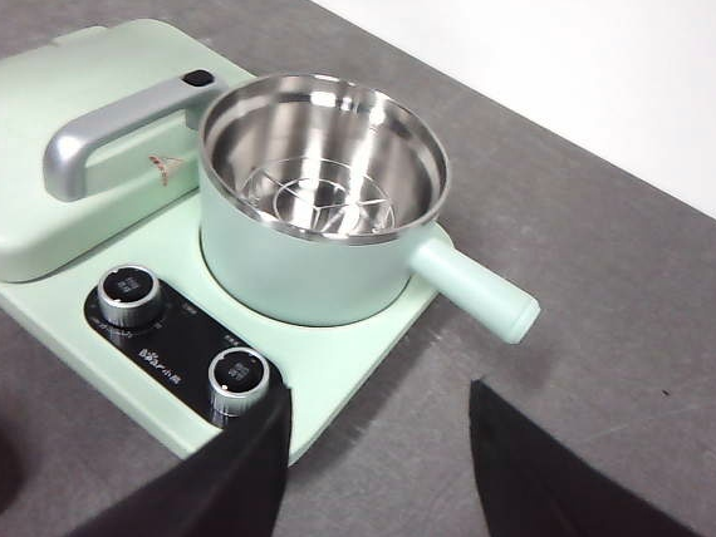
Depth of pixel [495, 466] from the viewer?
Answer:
9.9 centimeters
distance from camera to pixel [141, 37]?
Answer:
48.6 centimeters
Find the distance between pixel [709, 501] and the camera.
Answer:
40.7 centimeters
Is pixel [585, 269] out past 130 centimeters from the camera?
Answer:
nope
